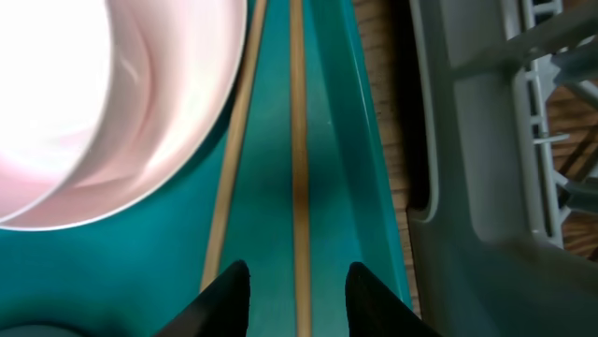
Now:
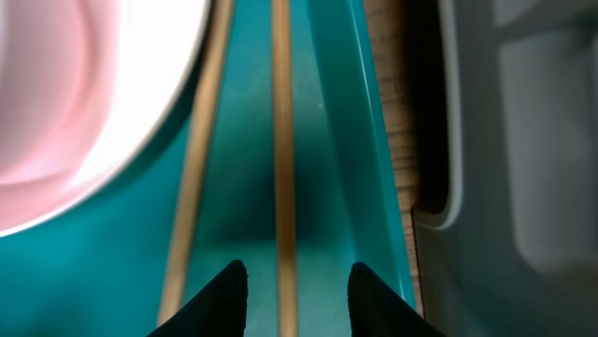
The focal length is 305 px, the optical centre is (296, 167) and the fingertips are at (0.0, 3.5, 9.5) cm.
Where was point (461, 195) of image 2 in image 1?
[437, 195]
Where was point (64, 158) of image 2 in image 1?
[132, 163]
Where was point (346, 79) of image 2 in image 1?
[348, 102]
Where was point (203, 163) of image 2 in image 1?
[235, 167]
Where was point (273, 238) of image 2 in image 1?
[291, 237]
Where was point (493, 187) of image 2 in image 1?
[457, 186]
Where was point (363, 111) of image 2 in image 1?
[363, 130]
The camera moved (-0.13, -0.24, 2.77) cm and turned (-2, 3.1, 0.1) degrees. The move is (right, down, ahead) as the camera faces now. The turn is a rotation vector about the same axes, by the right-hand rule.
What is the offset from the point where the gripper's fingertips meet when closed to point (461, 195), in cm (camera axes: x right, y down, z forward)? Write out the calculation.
Match in image 1: (437, 195)
Lens distortion: small
With the camera's turn undone = (437, 195) rotated by (2, -3.1, -0.1) degrees = (417, 184)
Parallax in x = 417 − 461 = -44 px
Pixels from centre = 417 − 296 = 121 px
Depth = (focal length × move right − pixels from centre × move ahead) / parallax = (305 × (-0.13) − 121 × 2.77) / (-44) = (-39.65 − 335.17) / (-44) = -374.82 / (-44) = 8.5 cm
Right of the camera = (x − centre x) × depth / focal length = (461 − 296) × 8.5 / 305 = 4.6 cm
Down from the camera = (y − centre y) × depth / focal length = (195 − 167) × 8.5 / 305 = 0.8 cm
Offset = (right, down, depth) − fingertips = (4.6, 0.8, 8.5) − (0.0, 3.5, 9.5) = (4.6, -2.7, -1.0) cm
Is that point where the fingertips would close? no
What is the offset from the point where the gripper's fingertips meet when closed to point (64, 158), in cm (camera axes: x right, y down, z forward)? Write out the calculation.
Match in image 1: (132, 163)
Lens distortion: small
With the camera's turn undone = (132, 163) rotated by (2, -3.1, -0.1) degrees = (110, 152)
Parallax in x = 110 − 64 = 46 px
Pixels from centre = 110 − 296 = -186 px
Depth = (focal length × move right − pixels from centre × move ahead) / parallax = (305 × (-0.13) − (-186) × 2.77) / 46 = (-39.65 − (-515.22)) / 46 = 475.57 / 46 = 10.3 cm
Right of the camera ≈ -8.0 cm
Down from the camera ≈ -0.3 cm
Offset = (right, down, depth) − fingertips = (-8.0, -0.3, 10.3) − (0.0, 3.5, 9.5) = (-8.0, -3.8, 0.8) cm
Is that point where the fingertips would close? no
